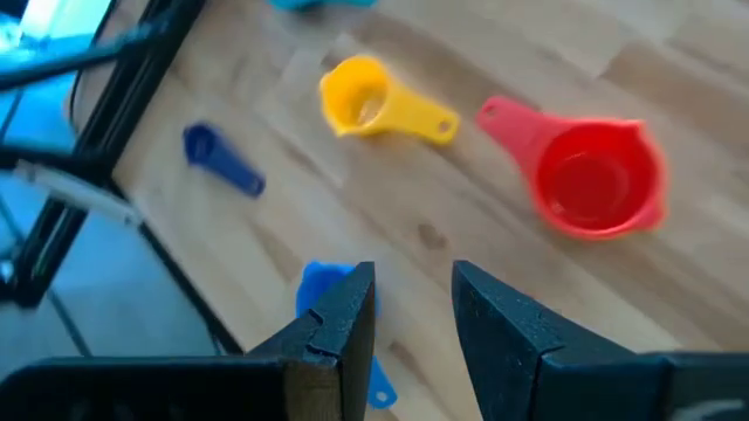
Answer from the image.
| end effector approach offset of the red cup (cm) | 20.0 |
